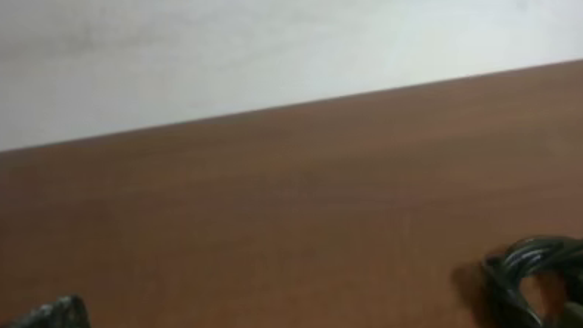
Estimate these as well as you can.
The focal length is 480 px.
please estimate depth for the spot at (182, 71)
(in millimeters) 620
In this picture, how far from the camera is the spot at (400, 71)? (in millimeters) 656
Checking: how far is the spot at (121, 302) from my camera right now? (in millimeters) 397
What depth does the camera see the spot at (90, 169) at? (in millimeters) 578
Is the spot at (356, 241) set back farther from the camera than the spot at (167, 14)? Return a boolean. false
